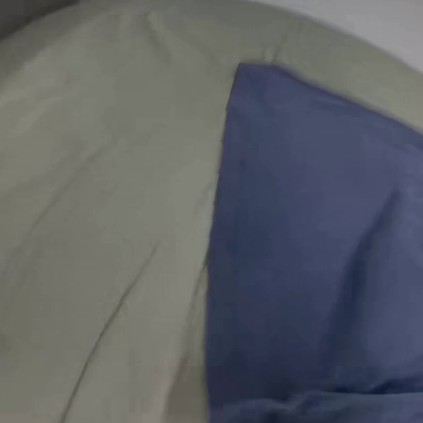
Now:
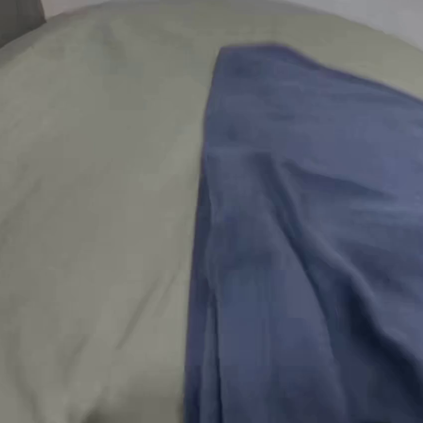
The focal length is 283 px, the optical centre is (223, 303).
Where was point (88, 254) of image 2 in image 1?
[164, 166]
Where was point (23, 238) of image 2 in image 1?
[122, 154]
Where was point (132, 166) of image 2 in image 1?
[186, 129]
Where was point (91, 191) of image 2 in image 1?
[164, 138]
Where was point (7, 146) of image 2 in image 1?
[95, 102]
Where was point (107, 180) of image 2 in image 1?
[172, 134]
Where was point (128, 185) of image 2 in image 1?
[185, 139]
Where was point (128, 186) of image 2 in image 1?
[185, 139]
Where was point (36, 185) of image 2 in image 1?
[126, 129]
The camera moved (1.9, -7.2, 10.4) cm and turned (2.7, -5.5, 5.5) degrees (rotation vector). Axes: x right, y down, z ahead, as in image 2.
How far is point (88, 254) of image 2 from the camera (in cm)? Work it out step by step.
In image 1: (164, 166)
Lens distortion: too large to triangulate
Depth ≈ 10.4 cm
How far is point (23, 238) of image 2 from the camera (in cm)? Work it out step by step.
In image 1: (122, 154)
Lens distortion: too large to triangulate
Depth ≈ 10.5 cm
